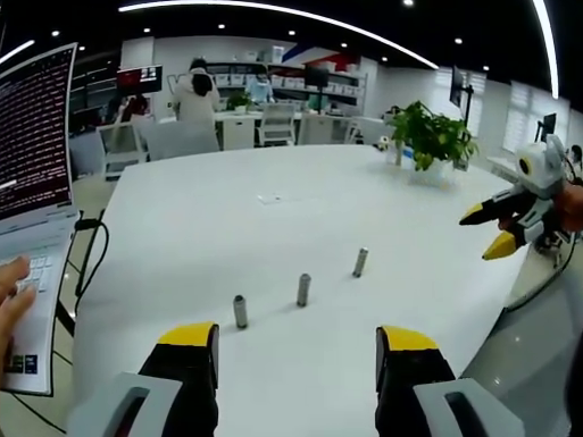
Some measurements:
Looking at the point at <413, 144> and the point at <230, 47>, what sits nearer the lens is the point at <413, 144>.
The z-distance from the camera to the point at <443, 158> is 0.79 m.
The range from the camera to the point at <158, 152> is 1.06 m.
Measured from the camera, the point at <250, 257> is 0.43 m away.
When the point at <138, 92> and the point at <267, 328> are compared by camera distance, the farther is the point at <138, 92>.
The direct distance between the point at <138, 92> and the point at <158, 152> works out to 2.29 m.
